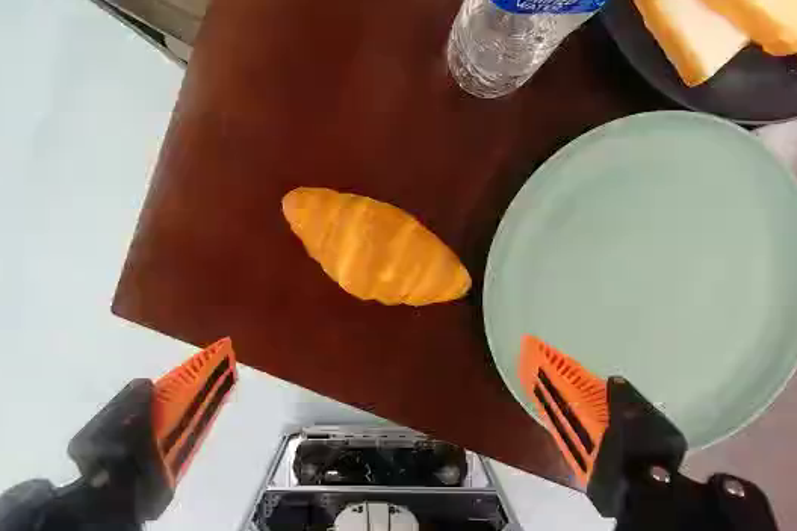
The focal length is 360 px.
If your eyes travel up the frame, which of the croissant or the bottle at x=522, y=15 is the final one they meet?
The bottle.
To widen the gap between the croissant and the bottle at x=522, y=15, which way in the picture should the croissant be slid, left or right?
Left.
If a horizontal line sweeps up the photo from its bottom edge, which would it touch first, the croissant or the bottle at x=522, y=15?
The croissant.
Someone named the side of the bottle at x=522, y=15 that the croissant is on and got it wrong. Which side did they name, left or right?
Right.
